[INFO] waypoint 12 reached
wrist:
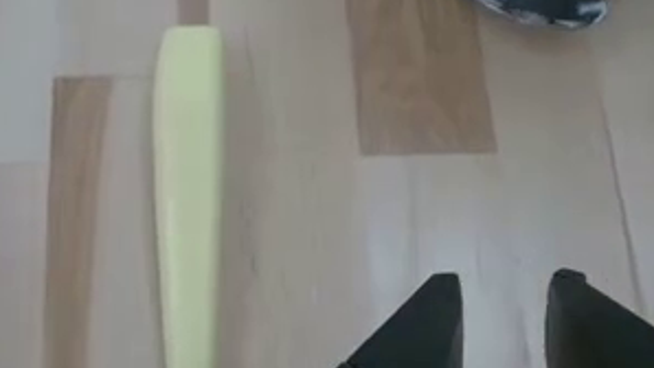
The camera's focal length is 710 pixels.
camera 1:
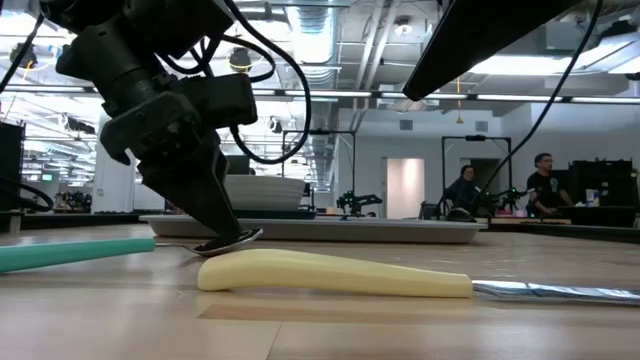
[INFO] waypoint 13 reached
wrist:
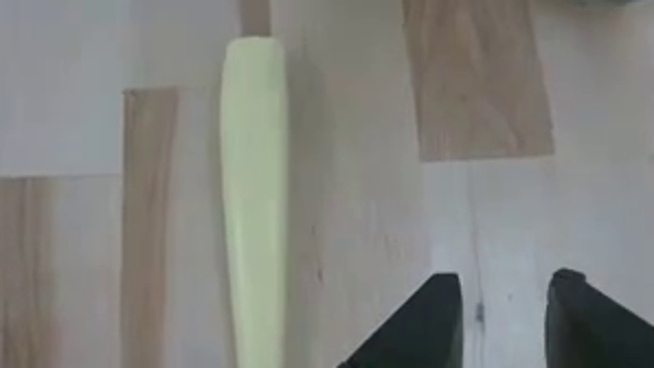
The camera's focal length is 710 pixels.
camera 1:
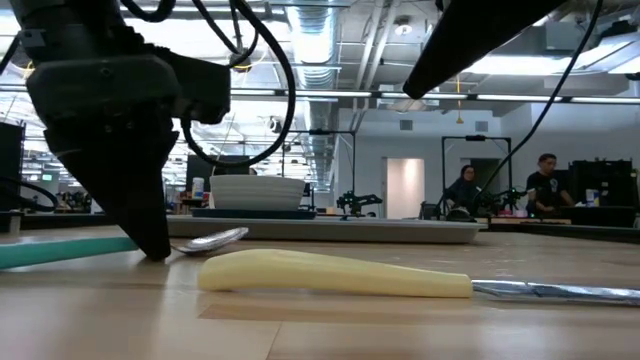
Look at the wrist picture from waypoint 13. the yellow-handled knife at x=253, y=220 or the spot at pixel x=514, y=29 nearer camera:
the yellow-handled knife at x=253, y=220
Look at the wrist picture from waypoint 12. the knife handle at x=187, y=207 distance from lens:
20.4 cm
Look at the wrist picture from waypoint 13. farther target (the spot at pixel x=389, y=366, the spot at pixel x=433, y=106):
the spot at pixel x=433, y=106
